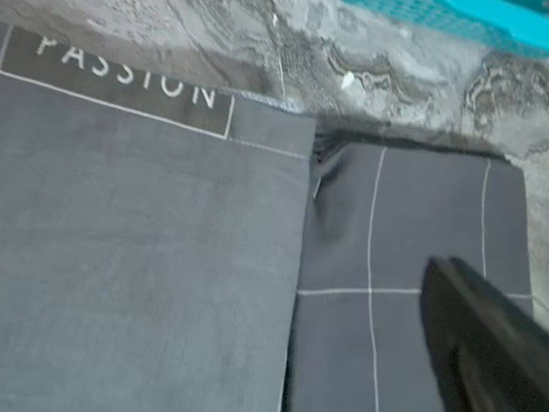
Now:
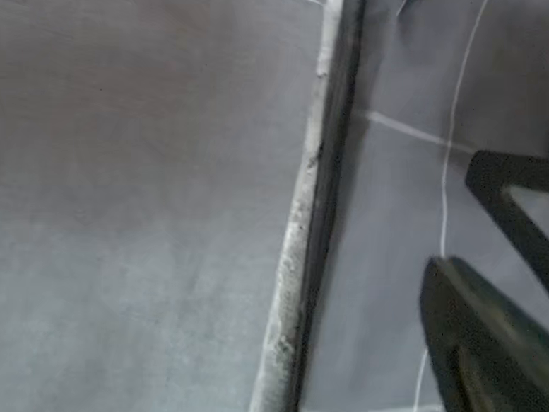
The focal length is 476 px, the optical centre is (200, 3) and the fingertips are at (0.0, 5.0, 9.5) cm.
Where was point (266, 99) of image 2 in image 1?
[273, 226]
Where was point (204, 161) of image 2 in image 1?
[235, 271]
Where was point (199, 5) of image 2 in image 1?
[229, 164]
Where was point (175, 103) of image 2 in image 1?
[215, 231]
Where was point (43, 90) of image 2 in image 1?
[132, 225]
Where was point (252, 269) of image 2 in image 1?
[268, 349]
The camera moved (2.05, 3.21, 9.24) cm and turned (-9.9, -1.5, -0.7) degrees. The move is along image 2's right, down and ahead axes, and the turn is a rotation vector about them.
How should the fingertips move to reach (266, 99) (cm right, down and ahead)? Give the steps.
Match in image 1: (273, 226)
Lens distortion: small, but non-square pixels can throw off triangulation
Depth by eye ≈ 16.2 cm
Right of the camera ≈ 2.2 cm
Down from the camera ≈ 3.0 cm
From the fingertips = (right, down, depth) − fingertips = (2.2, 3.0, 16.2) − (0.0, 5.0, 9.5) = (2.2, -2.0, 6.7) cm
Between the fingers? no
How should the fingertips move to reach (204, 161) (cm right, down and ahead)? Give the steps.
Match in image 1: (235, 271)
Lens distortion: small
Corrected for the turn = (235, 271) rotated by (9.9, 1.5, 0.7) degrees = (242, 172)
Shift in x = 242 − 204 = 38 px
Pixels from centre = 242 − 200 = 42 px
Depth = (focal length × move right − pixels from centre × move ahead) ÷ shift = (476 × 2.05 − 42 × 9.24) ÷ 38 = (975.8 − 388.08) ÷ 38 = 587.72 ÷ 38 = 15.5 cm
Right of the camera ≈ 0.1 cm
Down from the camera ≈ 4.8 cm
From the fingertips = (right, down, depth) − fingertips = (0.1, 4.8, 15.5) − (0.0, 5.0, 9.5) = (0.1, -0.2, 6.0) cm
Between the fingers? no
